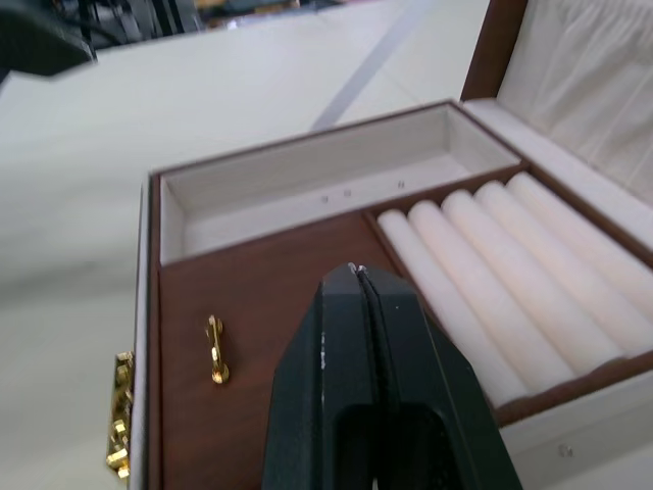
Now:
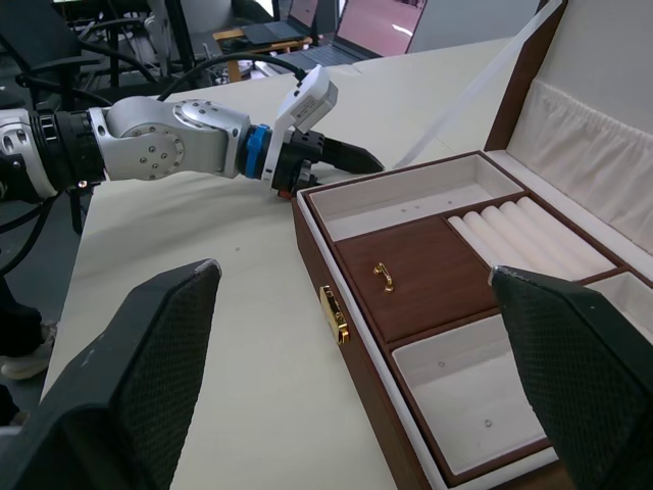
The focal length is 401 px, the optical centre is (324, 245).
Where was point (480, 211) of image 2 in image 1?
[440, 201]
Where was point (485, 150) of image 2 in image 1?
[461, 99]
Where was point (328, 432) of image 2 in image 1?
out of view
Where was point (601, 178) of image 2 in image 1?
out of view
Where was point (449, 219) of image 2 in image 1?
[380, 218]
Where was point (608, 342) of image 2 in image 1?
on the gripper
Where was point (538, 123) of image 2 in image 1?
[546, 46]
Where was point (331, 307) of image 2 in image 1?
[116, 407]
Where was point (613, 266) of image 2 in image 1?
out of view
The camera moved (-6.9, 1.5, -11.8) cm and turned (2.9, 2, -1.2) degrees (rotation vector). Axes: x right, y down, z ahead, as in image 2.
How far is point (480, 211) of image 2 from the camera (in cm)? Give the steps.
Same point in image 1: (440, 201)
Lens distortion: small
With the camera's turn undone = (440, 201) rotated by (-2.9, -2, 1.2) degrees = (425, 224)
Shift in x = 425 - 480 = -55 px
Pixels from centre = 425 - 324 = 101 px
Depth = (focal length * move right - pixels from centre * move ahead) / shift = (401 * (-6.9) - 101 * (-11.8)) / (-55) = (-2766.9 - (-1191.8)) / (-55) = -1575.1 / (-55) = 28.6 cm
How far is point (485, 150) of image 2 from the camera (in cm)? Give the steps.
Same point in image 1: (461, 99)
Lens distortion: small
With the camera's turn undone = (461, 99) rotated by (-2.9, -2, 1.2) degrees = (446, 126)
Shift in x = 446 - 485 = -39 px
Pixels from centre = 446 - 324 = 122 px
Depth = (focal length * move right - pixels from centre * move ahead) / shift = (401 * (-6.9) - 122 * (-11.8)) / (-39) = (-2766.9 - (-1439.6)) / (-39) = -1327.3 / (-39) = 34.0 cm
